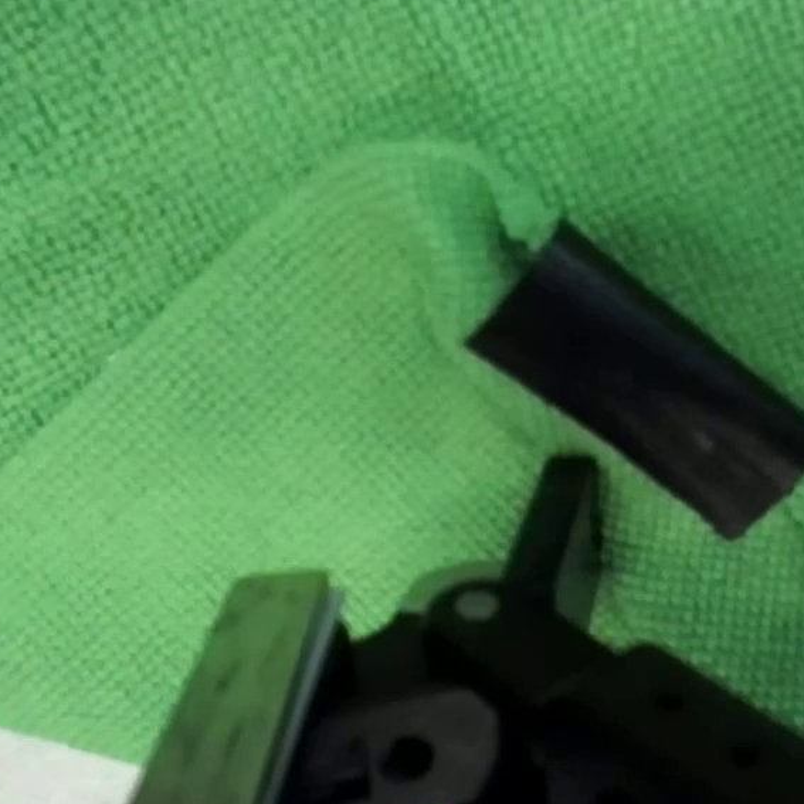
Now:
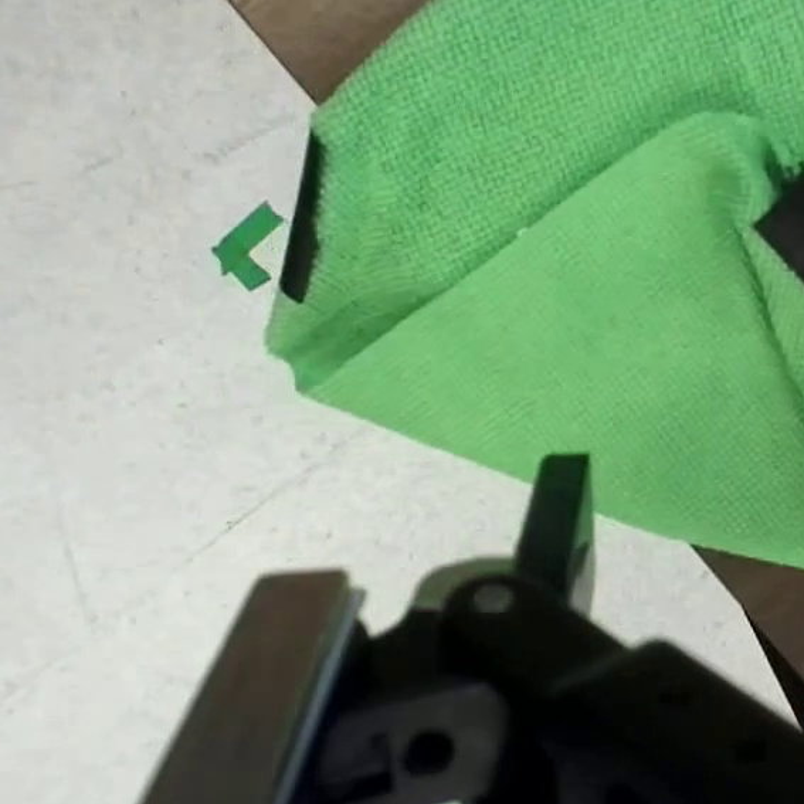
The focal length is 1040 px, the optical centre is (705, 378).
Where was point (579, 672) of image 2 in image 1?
on the gripper
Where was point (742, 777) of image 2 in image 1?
on the gripper
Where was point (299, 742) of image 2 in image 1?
on the gripper
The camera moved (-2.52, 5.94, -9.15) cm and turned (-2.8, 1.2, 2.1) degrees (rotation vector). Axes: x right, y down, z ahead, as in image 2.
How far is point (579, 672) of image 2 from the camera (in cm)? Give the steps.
Match in image 1: it moves with the camera, so can't triangulate
Depth by eye ≈ 9.6 cm
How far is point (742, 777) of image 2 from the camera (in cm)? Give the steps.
Match in image 1: it moves with the camera, so can't triangulate
Depth by eye ≈ 8.1 cm
